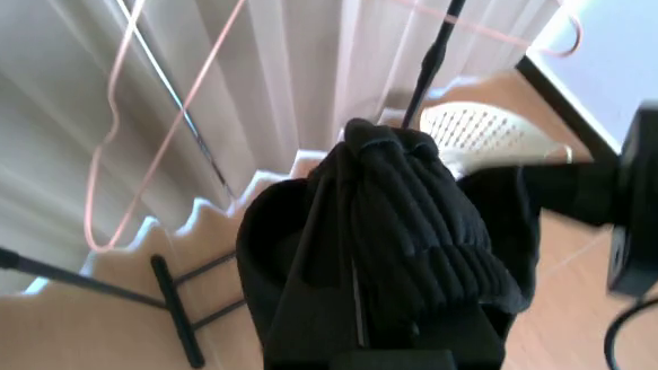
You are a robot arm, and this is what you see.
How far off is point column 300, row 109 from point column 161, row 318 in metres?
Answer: ~0.82 m
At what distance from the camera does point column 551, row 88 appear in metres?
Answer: ~1.59 m
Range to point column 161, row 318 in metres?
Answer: ~1.22 m
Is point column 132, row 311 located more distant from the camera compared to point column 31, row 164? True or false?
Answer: True
